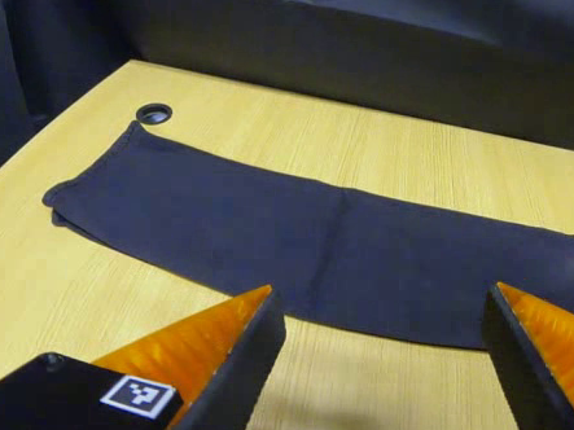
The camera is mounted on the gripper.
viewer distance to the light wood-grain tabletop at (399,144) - 57 cm.
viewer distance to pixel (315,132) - 57 cm.
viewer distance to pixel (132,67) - 66 cm.
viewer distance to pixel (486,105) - 55 cm.
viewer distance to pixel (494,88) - 52 cm.
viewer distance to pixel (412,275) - 39 cm.
